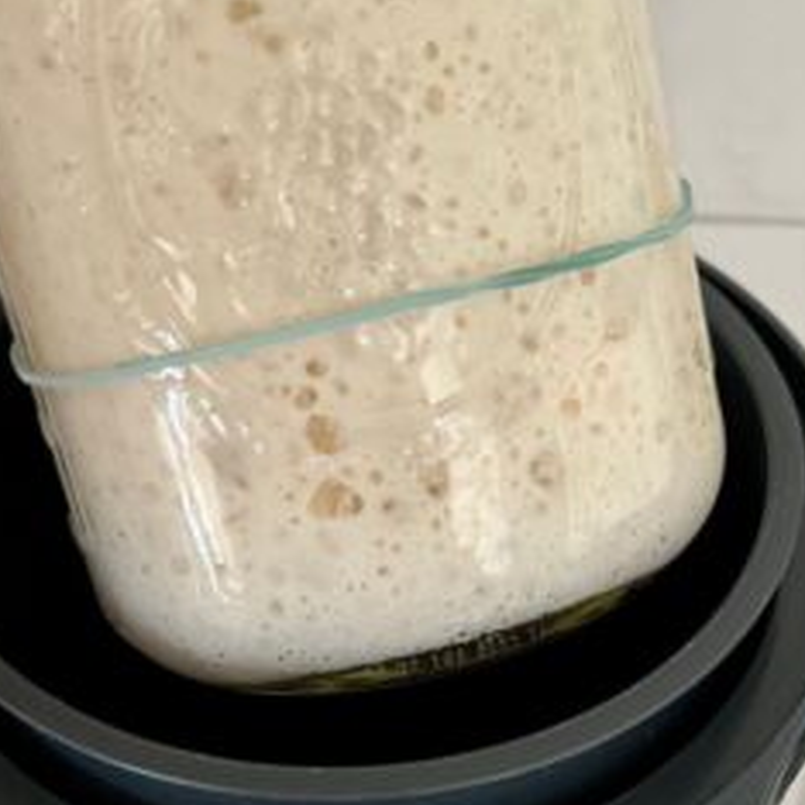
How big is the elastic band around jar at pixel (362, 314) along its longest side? About 0.10 m
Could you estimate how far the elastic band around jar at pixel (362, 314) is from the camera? About 0.41 m
